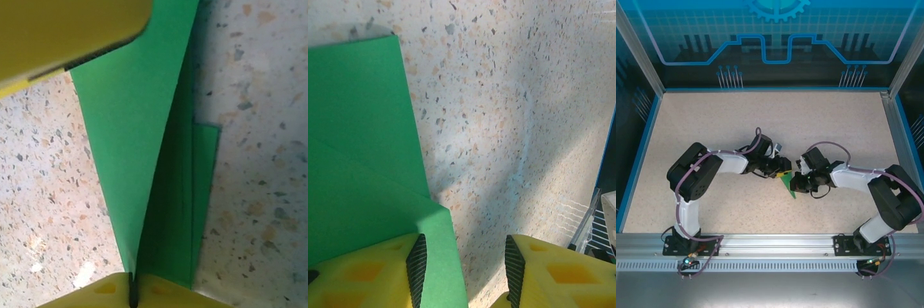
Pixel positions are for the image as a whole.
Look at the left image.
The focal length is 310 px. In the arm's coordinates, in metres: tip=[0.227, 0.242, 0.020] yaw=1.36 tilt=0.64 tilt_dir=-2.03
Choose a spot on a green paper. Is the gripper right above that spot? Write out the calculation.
Green paper: pixel (135, 140)
Where the gripper would land: (153, 271)
Gap right in the picture ≈ -0.006 m
Gap up in the picture ≈ 0.044 m
Picture right, in the arm's axes = (cos(yaw), sin(yaw)) = (cos(1.36), sin(1.36)) = (0.209, 0.978)
Picture up, in the arm's axes = (-sin(yaw), cos(yaw)) = (-0.978, 0.209)
Move = gap right · picture right + gap up · picture up = -0.006 · (0.209, 0.978) + 0.044 · (-0.978, 0.209) = (-0.044, 0.003) m
Goal = tip + move = (0.227, 0.242) + (-0.044, 0.003) = (0.183, 0.245) m
Length of the move = √((-0.044)² + 0.003²) = 0.044 m
Lined up (within 0.02 m)? 0.044 ≥ 0.02, so no
